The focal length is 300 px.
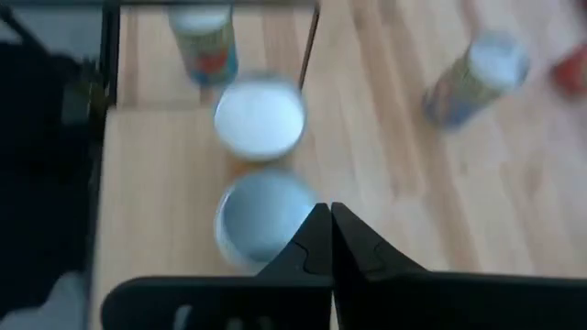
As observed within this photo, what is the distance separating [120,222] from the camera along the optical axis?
0.908 ft

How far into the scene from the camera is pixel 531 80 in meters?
0.46

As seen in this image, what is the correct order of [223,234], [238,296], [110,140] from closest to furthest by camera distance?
[238,296], [223,234], [110,140]

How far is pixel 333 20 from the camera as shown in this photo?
0.45 m

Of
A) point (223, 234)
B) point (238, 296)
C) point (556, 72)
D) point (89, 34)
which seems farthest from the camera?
point (556, 72)

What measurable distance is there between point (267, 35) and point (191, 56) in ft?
0.50

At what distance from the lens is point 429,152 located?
39.4cm

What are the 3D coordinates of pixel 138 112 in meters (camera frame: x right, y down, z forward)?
(-0.175, -0.060, 0.328)

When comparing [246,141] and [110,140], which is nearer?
[246,141]

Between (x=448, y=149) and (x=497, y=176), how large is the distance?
7.3 centimetres

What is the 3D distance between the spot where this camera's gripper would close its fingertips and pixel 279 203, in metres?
0.10

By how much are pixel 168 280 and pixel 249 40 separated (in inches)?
17.02

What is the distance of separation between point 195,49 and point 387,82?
263 millimetres

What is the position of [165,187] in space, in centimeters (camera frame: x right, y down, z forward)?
(-13.0, 2.1, 29.3)

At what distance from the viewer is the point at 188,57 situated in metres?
0.31

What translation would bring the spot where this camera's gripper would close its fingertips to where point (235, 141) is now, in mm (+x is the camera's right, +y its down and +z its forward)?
(-55, -36, 103)

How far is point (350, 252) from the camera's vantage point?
7.1 cm

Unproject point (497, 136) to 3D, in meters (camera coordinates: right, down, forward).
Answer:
(0.282, -0.043, 0.416)

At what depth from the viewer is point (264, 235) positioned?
0.20 metres

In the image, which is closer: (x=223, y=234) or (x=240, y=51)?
(x=223, y=234)

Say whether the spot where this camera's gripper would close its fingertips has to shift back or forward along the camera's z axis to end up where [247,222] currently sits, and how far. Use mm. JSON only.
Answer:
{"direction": "forward", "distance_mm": 88}

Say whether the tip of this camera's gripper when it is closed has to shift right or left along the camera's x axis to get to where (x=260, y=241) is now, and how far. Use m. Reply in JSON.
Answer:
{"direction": "left", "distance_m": 0.034}

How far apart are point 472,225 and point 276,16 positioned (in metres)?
0.39

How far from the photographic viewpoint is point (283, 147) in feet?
0.71

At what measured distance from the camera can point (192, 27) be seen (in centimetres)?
29.6

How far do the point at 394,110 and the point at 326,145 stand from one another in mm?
114

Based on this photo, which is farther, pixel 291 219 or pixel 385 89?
pixel 385 89
